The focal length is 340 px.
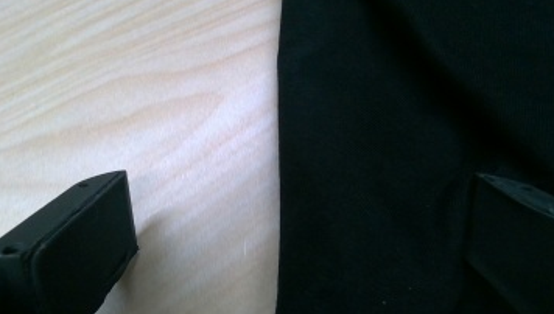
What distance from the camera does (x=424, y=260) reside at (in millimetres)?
90

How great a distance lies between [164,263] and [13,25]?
4.65 inches

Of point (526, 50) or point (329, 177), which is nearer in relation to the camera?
point (329, 177)

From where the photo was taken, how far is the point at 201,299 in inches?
3.64

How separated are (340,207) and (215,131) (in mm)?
50

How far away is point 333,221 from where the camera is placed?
0.305 feet

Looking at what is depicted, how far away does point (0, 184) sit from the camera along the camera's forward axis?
0.104 meters

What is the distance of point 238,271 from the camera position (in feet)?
0.317

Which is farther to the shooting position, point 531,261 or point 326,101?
point 326,101

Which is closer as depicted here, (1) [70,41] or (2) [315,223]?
(2) [315,223]

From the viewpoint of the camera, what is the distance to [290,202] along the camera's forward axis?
0.309 feet

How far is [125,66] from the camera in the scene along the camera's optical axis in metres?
0.127

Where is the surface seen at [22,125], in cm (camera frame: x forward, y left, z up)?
(11.4, 8.8, 1.1)

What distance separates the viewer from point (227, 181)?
10.9 centimetres

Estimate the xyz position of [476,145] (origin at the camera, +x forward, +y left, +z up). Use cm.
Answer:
(10.5, -6.1, 0.3)

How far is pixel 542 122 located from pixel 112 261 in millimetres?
128

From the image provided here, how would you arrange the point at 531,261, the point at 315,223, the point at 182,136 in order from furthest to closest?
the point at 182,136 > the point at 315,223 > the point at 531,261

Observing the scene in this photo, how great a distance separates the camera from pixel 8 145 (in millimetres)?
110

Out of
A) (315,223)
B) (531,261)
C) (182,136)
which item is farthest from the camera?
(182,136)

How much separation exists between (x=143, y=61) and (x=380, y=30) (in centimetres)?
9.0

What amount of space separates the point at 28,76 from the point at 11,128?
22 mm

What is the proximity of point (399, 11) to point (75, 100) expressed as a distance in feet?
0.406

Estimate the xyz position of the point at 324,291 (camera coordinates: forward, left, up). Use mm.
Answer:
(86, -12, -34)
